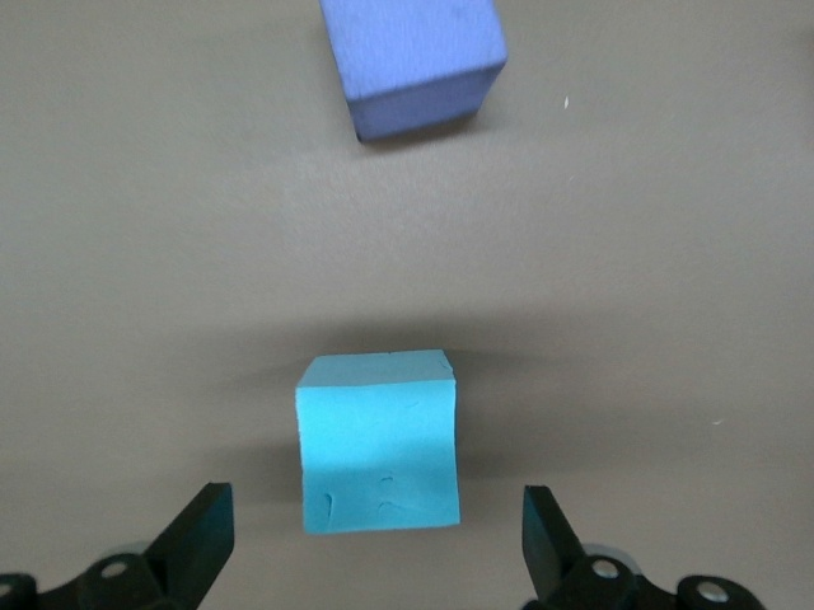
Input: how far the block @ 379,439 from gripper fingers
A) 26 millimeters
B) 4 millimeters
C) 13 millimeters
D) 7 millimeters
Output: A) 26 millimeters
